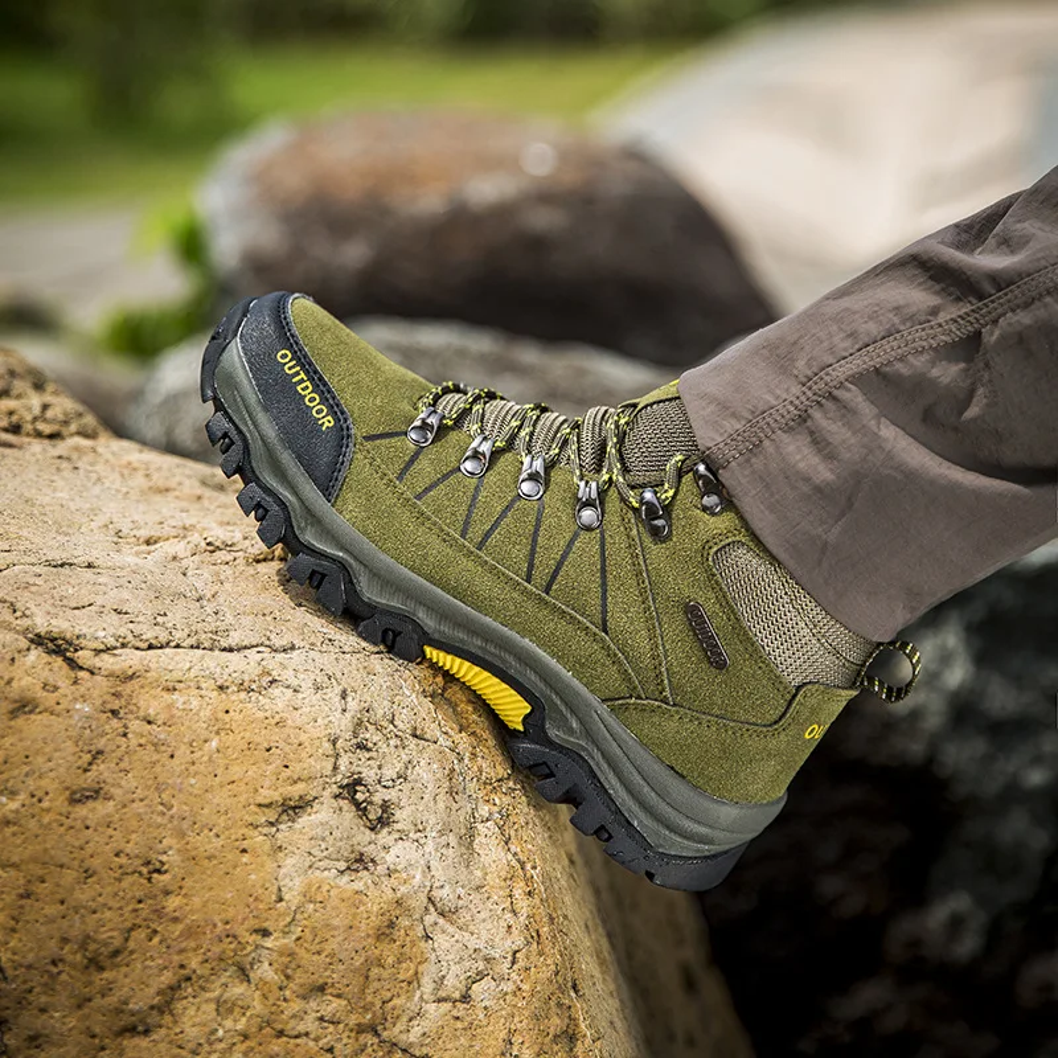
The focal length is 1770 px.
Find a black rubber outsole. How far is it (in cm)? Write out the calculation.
Location: (409, 644)
Edges: (203, 398), (698, 890)
Size in pixels = sqrt((698 - 203)^2 + (890 - 398)^2) = 698 px
Physical size ≈ 28.9 cm
Depth = focal length * physical size / size in pixels = 1770 * 28.9 / 698 = 73.3 cm
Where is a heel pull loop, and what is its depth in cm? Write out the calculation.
Location: (882, 684)
Edges: (870, 692), (914, 644)
Size in pixels = sqrt((914 - 870)^2 + (692 - 644)^2) = 65 px
Physical size ≈ 2.7 cm
Depth = focal length * physical size / size in pixels = 1770 * 2.7 / 65 = 73.5 cm
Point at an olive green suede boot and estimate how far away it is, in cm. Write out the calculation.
Location: (546, 579)
Edges: (213, 336), (800, 765)
Size in pixels = sqrt((800 - 213)^2 + (765 - 336)^2) = 727 px
Physical size ≈ 30.1 cm
Depth = focal length * physical size / size in pixels = 1770 * 30.1 / 727 = 73.3 cm
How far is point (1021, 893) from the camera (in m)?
0.989
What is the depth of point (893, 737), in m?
1.015
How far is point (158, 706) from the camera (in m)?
0.683
